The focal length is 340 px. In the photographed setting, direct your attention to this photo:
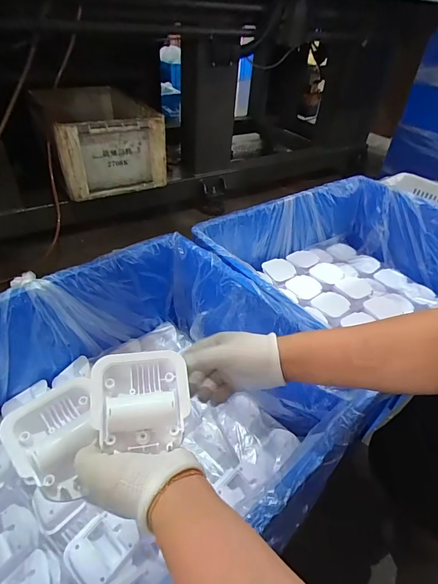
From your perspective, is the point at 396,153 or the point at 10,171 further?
the point at 396,153

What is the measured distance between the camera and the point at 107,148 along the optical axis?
3.714 feet

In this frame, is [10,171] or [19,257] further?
[19,257]

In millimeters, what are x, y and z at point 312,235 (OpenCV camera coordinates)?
(314, -190, 1139)

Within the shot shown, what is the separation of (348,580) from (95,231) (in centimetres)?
126.9

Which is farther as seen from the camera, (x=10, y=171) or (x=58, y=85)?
(x=58, y=85)

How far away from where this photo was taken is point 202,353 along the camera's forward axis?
38.3 cm

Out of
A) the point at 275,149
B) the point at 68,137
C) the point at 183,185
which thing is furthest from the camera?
the point at 275,149

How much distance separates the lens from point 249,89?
2120mm

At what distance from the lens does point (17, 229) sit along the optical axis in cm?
115.3

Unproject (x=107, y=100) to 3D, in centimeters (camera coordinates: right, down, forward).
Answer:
(-46.4, -79.8, 141.4)

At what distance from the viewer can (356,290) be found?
961 mm

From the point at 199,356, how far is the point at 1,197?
101.4cm

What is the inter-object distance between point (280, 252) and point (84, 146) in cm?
70.9

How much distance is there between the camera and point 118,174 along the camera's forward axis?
122.6 cm

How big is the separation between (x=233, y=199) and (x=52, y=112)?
2.799ft

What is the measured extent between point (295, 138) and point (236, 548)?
247.4 cm

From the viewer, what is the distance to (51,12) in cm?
74.8

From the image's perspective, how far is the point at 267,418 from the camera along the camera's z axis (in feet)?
2.23

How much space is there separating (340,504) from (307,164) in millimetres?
1622

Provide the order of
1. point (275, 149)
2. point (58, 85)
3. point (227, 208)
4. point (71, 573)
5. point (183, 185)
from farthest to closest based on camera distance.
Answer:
point (275, 149)
point (227, 208)
point (183, 185)
point (58, 85)
point (71, 573)

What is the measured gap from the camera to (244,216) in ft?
2.89

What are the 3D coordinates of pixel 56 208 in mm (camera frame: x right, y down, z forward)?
(-556, -287, 1164)
